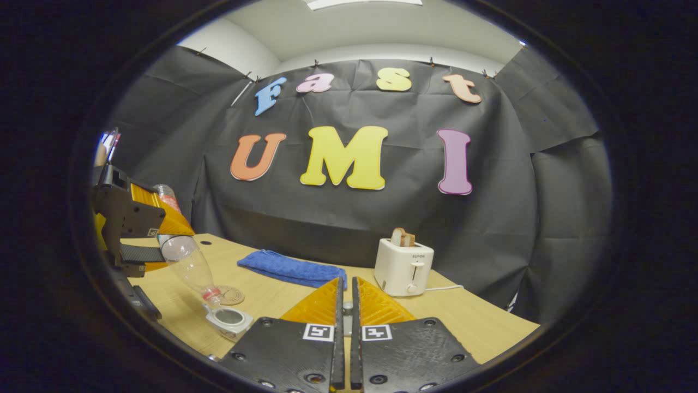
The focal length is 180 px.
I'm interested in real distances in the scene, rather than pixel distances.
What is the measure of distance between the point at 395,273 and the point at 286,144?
2.441ft

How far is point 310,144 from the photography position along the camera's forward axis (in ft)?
2.41

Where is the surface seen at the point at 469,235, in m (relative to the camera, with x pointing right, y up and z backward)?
(0.455, -0.155, -0.556)

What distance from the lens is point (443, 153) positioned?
59.8 centimetres

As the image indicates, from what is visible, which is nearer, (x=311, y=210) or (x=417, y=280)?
(x=417, y=280)

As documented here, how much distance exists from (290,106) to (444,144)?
817 mm

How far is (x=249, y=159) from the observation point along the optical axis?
758 mm

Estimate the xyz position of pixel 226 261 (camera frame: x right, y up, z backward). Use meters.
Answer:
(-0.443, -0.243, -0.461)

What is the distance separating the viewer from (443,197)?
1.934 ft

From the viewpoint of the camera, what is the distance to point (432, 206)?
1.967 feet

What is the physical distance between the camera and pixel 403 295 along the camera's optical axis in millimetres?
399

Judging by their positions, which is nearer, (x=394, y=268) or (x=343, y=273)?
(x=394, y=268)

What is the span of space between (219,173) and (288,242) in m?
0.59

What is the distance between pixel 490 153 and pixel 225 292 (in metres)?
1.03

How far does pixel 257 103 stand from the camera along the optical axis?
0.85 metres

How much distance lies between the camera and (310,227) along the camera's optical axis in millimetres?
659

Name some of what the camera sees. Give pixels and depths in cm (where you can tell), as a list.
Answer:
- folded blue cloth (292, 268): 49.5 cm
- teapot (229, 319)
- white toaster (404, 267): 40.5 cm
- tilted bottle (188, 262)
- coaster (232, 295): 26.9 cm

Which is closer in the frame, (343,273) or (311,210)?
(343,273)
